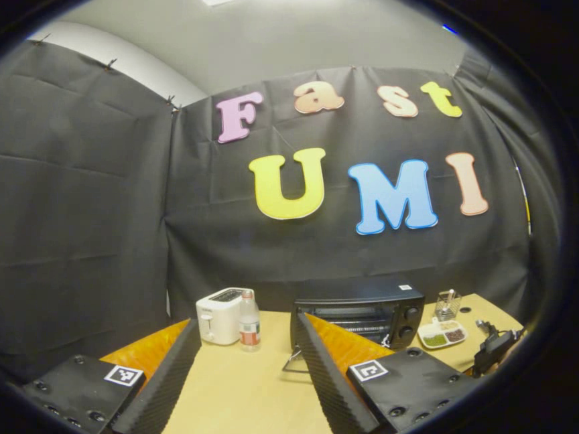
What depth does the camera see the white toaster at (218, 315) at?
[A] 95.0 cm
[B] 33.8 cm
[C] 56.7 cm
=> [C]
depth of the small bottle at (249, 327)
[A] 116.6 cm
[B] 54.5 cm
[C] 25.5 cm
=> [B]
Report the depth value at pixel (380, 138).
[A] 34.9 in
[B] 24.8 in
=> [A]
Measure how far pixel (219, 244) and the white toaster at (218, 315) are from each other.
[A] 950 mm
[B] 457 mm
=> [B]
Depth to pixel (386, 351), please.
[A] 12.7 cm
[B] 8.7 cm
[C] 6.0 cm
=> [B]
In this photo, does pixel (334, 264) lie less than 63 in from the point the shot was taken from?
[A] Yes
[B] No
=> [A]
